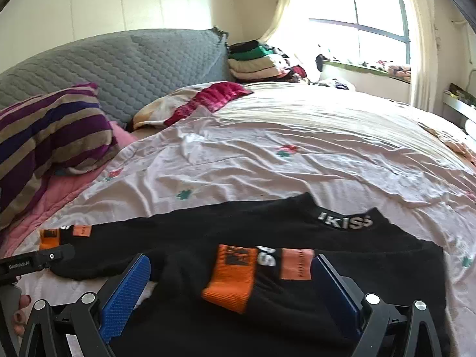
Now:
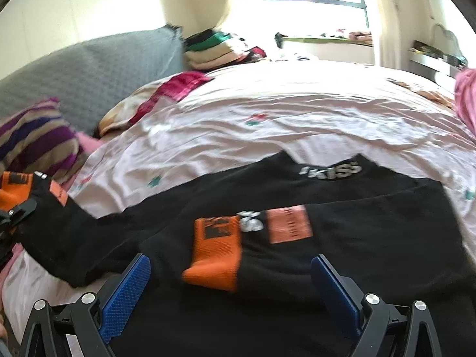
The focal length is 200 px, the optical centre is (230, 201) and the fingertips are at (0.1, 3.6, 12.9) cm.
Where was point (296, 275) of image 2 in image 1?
[297, 310]
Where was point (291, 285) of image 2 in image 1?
[290, 319]
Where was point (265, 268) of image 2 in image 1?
[272, 300]
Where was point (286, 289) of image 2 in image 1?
[284, 321]
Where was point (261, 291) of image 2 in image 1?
[264, 319]
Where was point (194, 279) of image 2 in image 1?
[211, 298]
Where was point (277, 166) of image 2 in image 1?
[299, 207]
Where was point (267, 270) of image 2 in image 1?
[273, 302]
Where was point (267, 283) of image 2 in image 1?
[271, 313]
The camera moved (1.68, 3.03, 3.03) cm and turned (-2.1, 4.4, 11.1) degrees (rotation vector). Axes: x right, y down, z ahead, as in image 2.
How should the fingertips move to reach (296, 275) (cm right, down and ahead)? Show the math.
Match in image 1: (297, 310)
Lens distortion: too large to triangulate
Estimated depth ≈ 15.9 cm
Right of the camera ≈ 5.8 cm
Down from the camera ≈ 6.5 cm
Offset = (right, down, depth) − fingertips = (5.8, 6.5, 15.9) − (0.1, 3.6, 12.9) = (5.7, 2.9, 3.0) cm
Would closing now pinch that exact spot? no
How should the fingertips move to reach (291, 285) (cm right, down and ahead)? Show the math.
Match in image 1: (290, 319)
Lens distortion: too large to triangulate
Estimated depth ≈ 14.3 cm
Right of the camera ≈ 4.9 cm
Down from the camera ≈ 6.7 cm
Offset = (right, down, depth) − fingertips = (4.9, 6.7, 14.3) − (0.1, 3.6, 12.9) = (4.8, 3.1, 1.4) cm
Would closing now pinch that exact spot? no
